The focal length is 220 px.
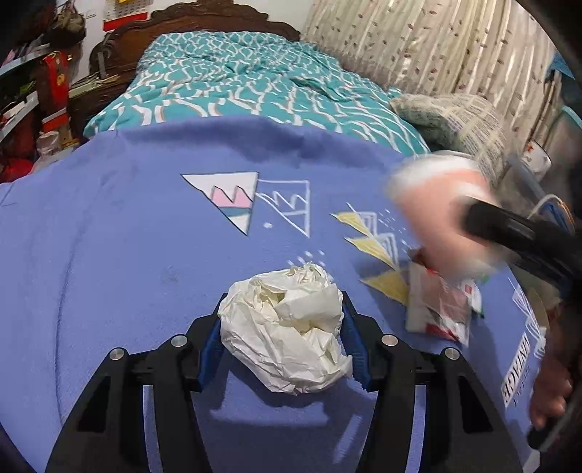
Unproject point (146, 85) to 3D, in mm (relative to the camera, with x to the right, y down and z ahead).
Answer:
(-384, -436, 405)

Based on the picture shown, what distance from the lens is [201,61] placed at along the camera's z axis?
75.4 centimetres

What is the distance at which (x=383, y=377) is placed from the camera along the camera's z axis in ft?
0.201

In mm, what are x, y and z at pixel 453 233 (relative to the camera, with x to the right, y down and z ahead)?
(100, -7, 106)

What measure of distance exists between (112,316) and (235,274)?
3.71 inches

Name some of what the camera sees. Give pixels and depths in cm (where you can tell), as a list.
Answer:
- purple blanket (127, 254): 13.9 cm
- curtain (418, 43)
- teal patterned duvet (236, 84): 58.1 cm
- wooden headboard (204, 18)
- folded grey blanket (451, 116): 41.6 cm

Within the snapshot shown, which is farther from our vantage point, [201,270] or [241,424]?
[201,270]

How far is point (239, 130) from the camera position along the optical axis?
0.256 m

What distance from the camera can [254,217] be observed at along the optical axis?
0.659ft

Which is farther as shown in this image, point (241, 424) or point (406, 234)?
point (406, 234)

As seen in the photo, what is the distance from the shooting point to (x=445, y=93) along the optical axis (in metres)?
0.797

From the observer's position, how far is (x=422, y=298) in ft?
0.541

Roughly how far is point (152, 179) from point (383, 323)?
0.256 meters

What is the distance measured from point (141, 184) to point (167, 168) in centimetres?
3.8

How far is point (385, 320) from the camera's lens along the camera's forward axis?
0.514 ft

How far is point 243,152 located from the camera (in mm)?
264

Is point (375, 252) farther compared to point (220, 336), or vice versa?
point (375, 252)

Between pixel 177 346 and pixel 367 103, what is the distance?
824mm
